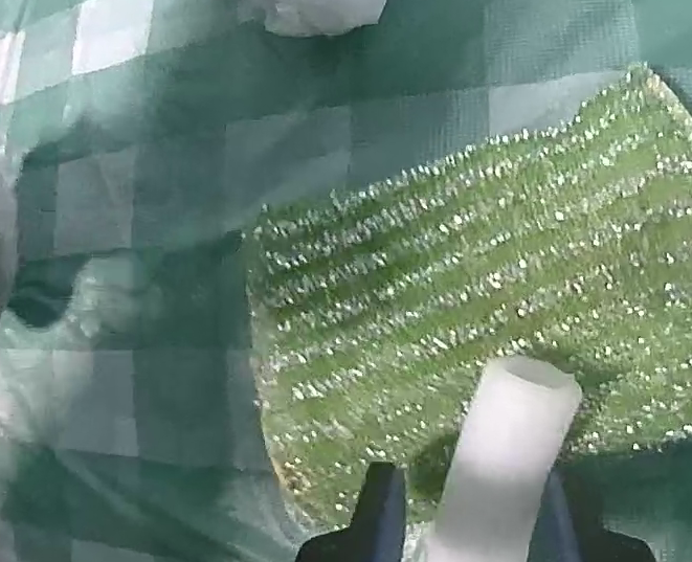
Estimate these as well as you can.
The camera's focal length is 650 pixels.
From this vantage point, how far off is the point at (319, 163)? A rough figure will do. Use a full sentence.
In camera coordinates, the point at (319, 163) has a depth of 157 millimeters.
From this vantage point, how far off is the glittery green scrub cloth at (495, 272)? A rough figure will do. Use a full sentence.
In camera coordinates, the glittery green scrub cloth at (495, 272) has a depth of 128 millimeters.
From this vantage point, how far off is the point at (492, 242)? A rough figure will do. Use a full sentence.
In camera coordinates, the point at (492, 242) has a depth of 129 millimeters.
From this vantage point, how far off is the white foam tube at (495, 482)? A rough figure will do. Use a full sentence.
In camera coordinates, the white foam tube at (495, 482) has a depth of 114 millimeters.
